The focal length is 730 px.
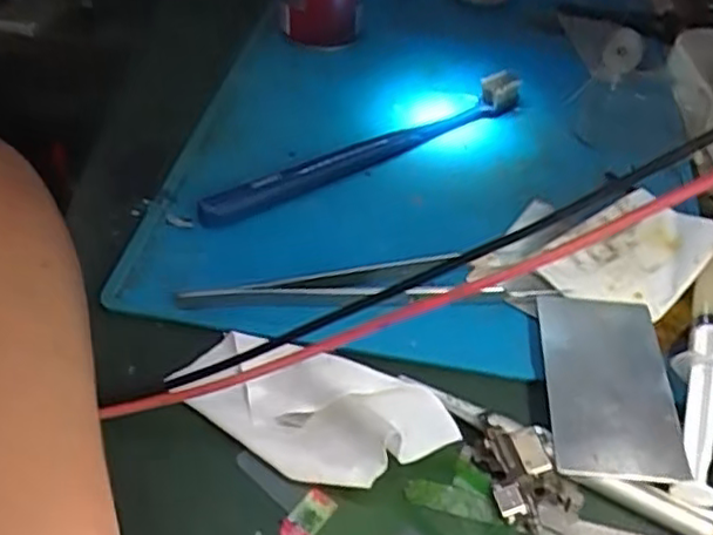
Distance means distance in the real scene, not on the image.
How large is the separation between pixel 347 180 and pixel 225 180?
0.056 m

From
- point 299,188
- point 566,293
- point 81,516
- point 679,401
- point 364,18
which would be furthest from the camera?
point 364,18

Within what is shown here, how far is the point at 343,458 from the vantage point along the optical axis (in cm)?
23.8

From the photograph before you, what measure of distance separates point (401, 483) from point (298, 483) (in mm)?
34

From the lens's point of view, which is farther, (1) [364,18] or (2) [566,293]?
(1) [364,18]

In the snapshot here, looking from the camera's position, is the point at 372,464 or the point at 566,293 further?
the point at 566,293

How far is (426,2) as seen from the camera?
484 mm

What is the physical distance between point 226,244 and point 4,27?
65.7 cm

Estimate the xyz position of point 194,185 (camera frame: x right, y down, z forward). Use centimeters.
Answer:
(-7.2, -3.6, 32.7)

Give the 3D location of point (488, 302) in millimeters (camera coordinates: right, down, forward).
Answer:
(53, 14, 290)

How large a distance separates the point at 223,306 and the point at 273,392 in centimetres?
4.3

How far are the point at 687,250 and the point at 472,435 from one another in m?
0.123

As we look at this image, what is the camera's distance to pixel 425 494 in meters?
0.239

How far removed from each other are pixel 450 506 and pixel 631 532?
0.059m

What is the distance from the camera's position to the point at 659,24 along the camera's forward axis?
46.3cm

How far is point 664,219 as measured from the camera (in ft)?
1.016

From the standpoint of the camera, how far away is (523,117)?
38.5cm

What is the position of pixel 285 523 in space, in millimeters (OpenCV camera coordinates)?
(-22, 81, 231)

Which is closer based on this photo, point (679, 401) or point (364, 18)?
point (679, 401)

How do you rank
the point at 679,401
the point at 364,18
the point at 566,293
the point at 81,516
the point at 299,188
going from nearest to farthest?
the point at 81,516
the point at 679,401
the point at 566,293
the point at 299,188
the point at 364,18

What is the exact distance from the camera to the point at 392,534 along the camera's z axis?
0.230m

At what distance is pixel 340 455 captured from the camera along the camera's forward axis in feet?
0.784

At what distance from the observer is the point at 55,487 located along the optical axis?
0.583ft
